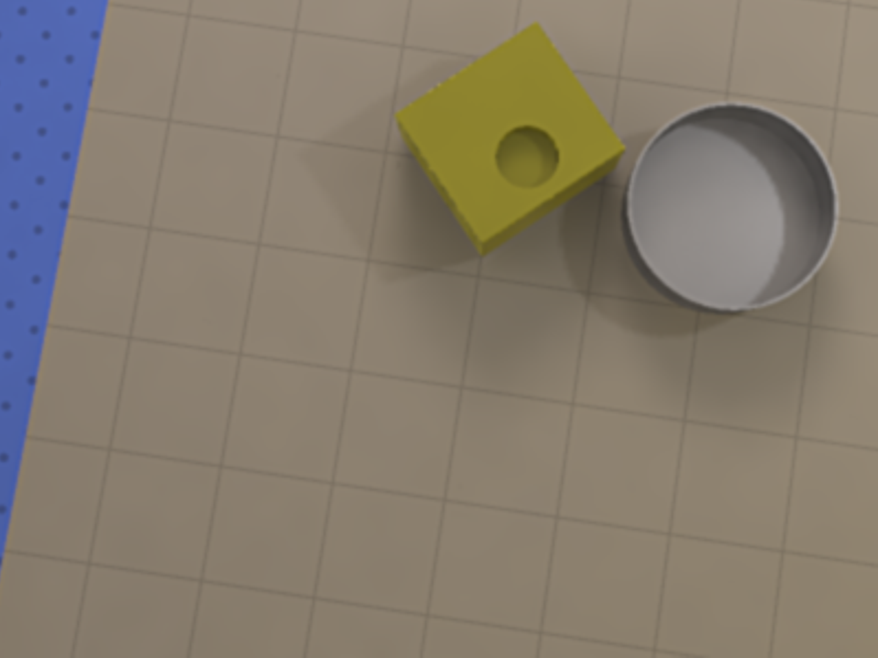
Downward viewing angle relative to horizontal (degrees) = 86
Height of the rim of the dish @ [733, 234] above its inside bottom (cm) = 2.3
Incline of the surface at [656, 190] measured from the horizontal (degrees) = 0
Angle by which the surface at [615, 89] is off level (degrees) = 0
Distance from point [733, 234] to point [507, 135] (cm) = 10.7
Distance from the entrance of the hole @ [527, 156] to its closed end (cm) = 0.7
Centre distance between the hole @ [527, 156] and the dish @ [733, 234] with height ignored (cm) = 8.5
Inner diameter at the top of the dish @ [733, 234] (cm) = 8.2
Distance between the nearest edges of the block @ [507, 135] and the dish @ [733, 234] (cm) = 0.7
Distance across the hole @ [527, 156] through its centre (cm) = 2.5
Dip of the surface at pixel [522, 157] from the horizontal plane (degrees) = 0
